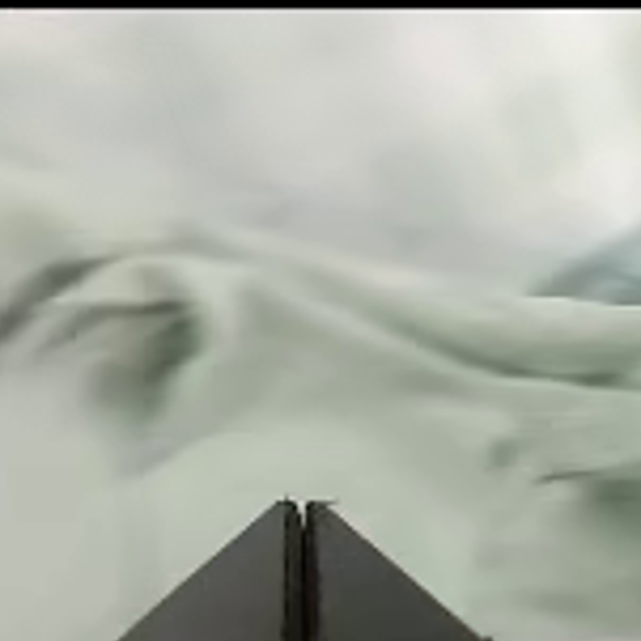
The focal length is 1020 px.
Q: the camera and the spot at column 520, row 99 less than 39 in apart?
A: yes
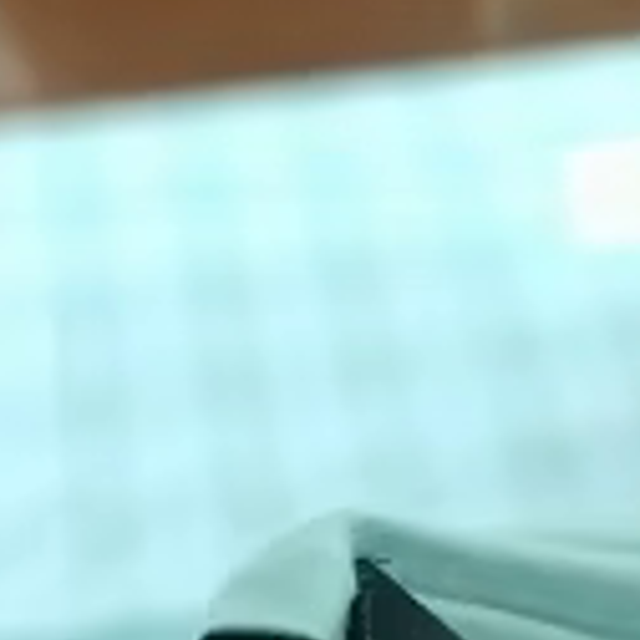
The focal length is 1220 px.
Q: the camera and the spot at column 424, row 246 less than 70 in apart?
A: yes
